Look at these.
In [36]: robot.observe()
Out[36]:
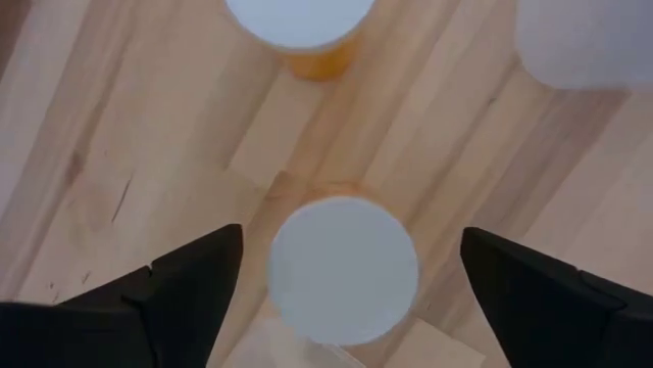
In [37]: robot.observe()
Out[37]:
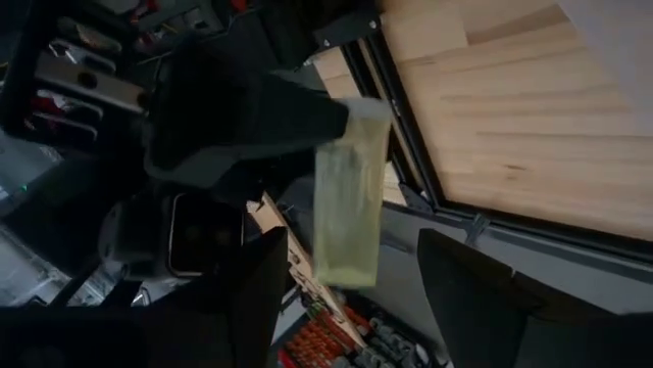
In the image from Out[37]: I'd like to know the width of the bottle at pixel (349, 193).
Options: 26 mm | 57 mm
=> 26 mm
